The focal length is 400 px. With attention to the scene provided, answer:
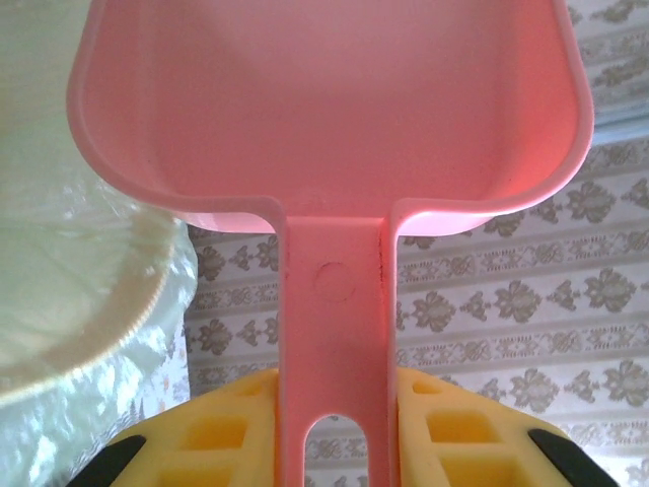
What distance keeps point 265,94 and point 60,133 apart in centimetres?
12.6

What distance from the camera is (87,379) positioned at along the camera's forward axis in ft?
0.418

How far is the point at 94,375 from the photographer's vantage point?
130 mm

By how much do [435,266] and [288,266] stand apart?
620 millimetres

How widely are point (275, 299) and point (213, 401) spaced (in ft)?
2.179

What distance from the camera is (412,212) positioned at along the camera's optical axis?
3.40 inches

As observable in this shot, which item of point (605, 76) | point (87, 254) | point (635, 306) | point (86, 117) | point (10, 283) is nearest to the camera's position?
point (86, 117)

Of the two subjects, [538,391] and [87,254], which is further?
[538,391]

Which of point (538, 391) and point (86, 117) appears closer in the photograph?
point (86, 117)

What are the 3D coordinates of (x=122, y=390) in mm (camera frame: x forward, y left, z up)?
(143, 75, -53)

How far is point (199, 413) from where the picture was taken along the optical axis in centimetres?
7.0

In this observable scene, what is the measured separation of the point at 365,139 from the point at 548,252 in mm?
618

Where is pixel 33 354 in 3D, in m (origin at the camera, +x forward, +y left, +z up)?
(0.120, 0.090, -0.034)

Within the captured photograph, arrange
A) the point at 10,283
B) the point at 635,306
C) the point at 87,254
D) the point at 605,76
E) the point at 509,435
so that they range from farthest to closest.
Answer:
the point at 635,306 > the point at 605,76 > the point at 87,254 > the point at 10,283 > the point at 509,435

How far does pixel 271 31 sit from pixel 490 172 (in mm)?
84

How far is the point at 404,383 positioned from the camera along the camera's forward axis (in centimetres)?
8.0

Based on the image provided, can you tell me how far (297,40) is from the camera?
0.128 meters

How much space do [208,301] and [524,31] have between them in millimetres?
722

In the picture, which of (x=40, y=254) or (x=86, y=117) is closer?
(x=86, y=117)

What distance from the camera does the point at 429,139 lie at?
0.126 m

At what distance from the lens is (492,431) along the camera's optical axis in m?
0.064

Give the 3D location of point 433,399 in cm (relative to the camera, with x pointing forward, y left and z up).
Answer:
(7.3, -2.0, -2.9)

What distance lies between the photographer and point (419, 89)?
12.8 cm
